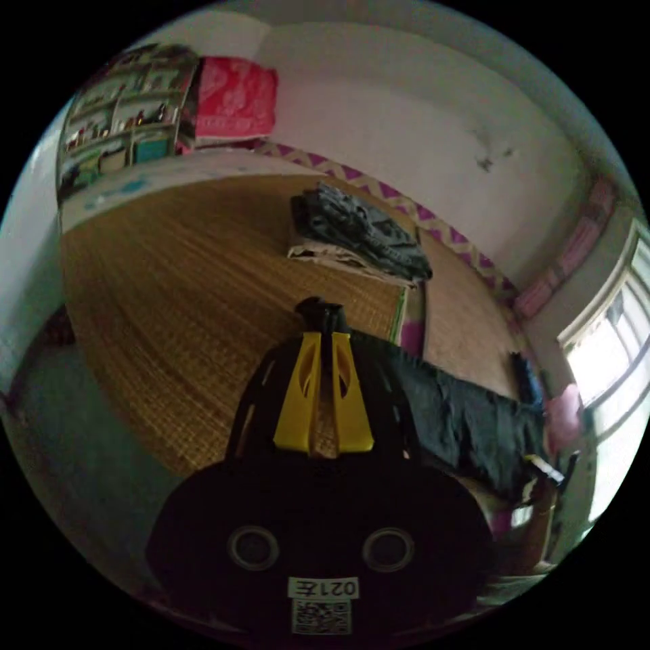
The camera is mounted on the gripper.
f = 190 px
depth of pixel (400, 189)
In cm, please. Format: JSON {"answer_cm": 134.4}
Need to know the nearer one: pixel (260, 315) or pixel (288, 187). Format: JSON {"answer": "pixel (260, 315)"}
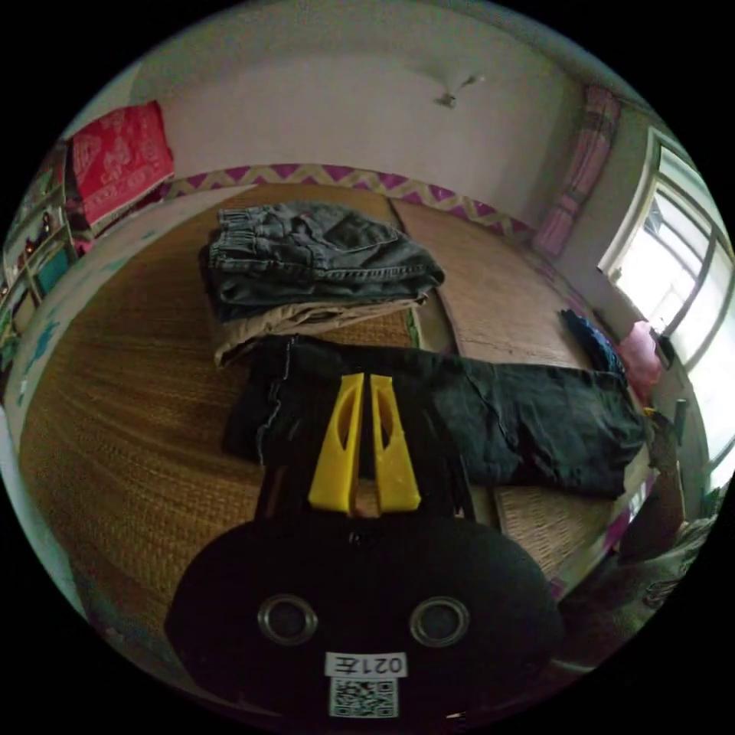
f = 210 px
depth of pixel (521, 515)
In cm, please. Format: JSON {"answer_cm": 22.6}
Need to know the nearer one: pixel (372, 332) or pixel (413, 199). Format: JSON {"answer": "pixel (372, 332)"}
